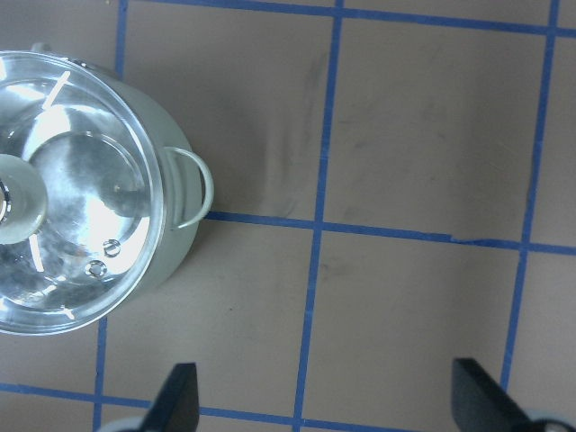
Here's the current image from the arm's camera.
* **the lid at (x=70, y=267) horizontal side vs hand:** left
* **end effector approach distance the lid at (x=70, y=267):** 10.7 inches
